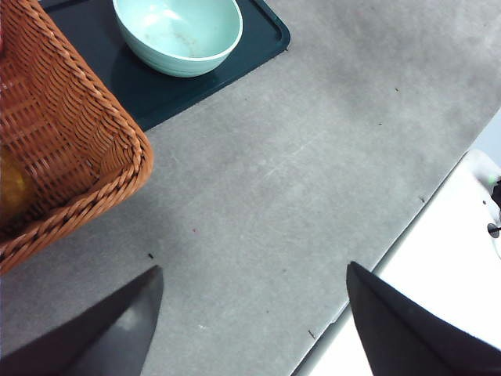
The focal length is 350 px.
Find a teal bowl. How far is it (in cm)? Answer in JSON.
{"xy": [183, 38], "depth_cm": 38.9}
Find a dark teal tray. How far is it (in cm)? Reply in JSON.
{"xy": [152, 95], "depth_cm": 35.1}
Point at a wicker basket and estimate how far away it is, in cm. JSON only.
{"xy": [86, 154], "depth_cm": 29.5}
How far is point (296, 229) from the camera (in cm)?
35.6
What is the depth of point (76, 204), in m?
0.232
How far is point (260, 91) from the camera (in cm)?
40.5
